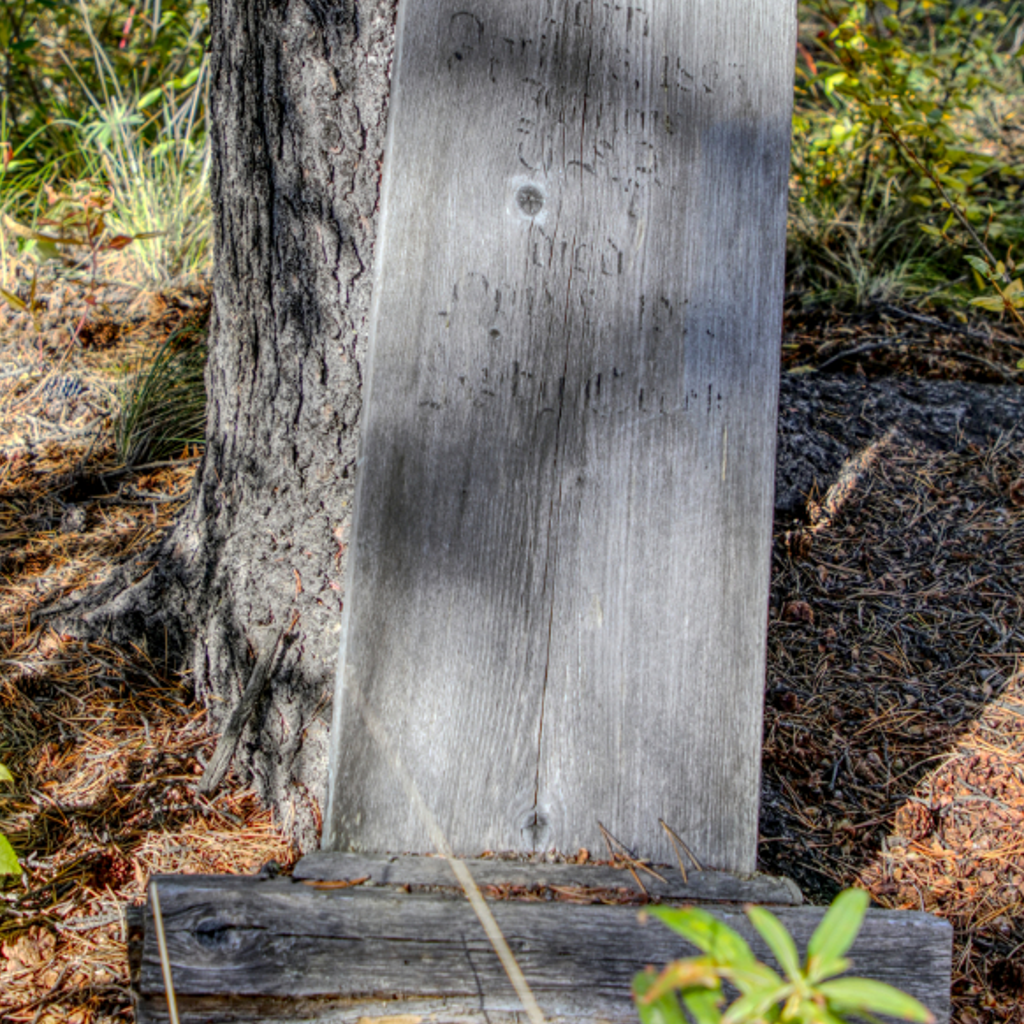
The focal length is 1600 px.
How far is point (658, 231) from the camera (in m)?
1.159
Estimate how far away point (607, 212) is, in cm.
115.3
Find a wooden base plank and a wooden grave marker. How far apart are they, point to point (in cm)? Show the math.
Wooden base plank: at (447, 966), depth ≈ 105.8 cm
Wooden grave marker: at (565, 289), depth ≈ 115.0 cm
Gap in the image plane ≈ 45.6 cm
Depth gap = 115.0 - 105.8 = 9.2 cm
Distance = √(gap in the image plane² + depth gap²) = √(45.6² + 9.2²) = 46.5 cm
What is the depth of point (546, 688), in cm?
114.9
